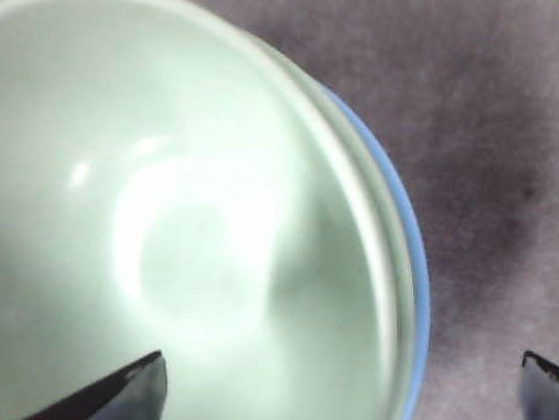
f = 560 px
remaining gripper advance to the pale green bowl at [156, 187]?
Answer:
6.6 centimetres
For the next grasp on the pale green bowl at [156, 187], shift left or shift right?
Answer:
left
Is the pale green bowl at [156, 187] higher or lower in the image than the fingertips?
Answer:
higher
